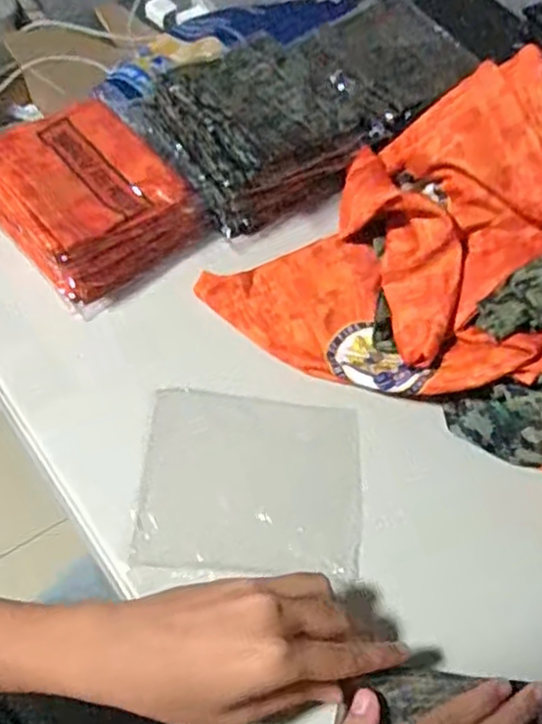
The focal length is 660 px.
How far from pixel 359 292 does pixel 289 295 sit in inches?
2.21

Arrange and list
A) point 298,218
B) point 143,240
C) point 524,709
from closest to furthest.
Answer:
point 524,709 < point 143,240 < point 298,218

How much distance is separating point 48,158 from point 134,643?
1.179ft

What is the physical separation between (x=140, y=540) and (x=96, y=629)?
0.296ft

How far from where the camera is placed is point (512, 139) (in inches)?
18.73

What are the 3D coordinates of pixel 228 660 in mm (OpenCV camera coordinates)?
(-21, 148, 306)

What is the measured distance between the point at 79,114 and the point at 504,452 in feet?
1.302

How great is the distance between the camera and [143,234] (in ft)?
1.664

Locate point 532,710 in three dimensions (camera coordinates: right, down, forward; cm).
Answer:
(15.2, 20.1, 35.5)

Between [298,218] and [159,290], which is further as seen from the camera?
[298,218]

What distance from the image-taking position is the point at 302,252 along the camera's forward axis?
1.787 feet

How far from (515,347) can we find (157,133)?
0.319m

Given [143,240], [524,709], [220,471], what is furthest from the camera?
[143,240]

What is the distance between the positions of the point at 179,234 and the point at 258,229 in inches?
2.62

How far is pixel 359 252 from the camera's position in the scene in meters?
0.550

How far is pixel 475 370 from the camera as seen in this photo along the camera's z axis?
1.483 feet

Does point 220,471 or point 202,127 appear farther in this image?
point 202,127

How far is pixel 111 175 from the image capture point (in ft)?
1.716

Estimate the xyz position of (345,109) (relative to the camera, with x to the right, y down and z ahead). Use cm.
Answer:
(5.8, -19.5, 57.8)

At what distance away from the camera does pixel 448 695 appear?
1.176 ft

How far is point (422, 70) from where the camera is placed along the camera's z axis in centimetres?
62.3

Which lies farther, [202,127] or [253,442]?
[202,127]

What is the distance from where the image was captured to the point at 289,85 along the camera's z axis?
57.1cm
